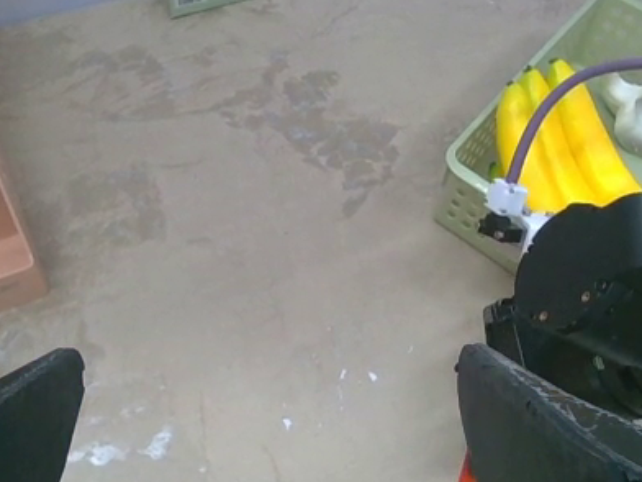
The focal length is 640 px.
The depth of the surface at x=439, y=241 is 53.3 cm.
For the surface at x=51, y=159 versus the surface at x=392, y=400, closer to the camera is the surface at x=392, y=400.
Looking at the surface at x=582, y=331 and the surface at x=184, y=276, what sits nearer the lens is the surface at x=582, y=331.
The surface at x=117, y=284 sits 48.1 cm from the camera.
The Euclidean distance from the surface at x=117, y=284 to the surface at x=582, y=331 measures 34.3 cm.
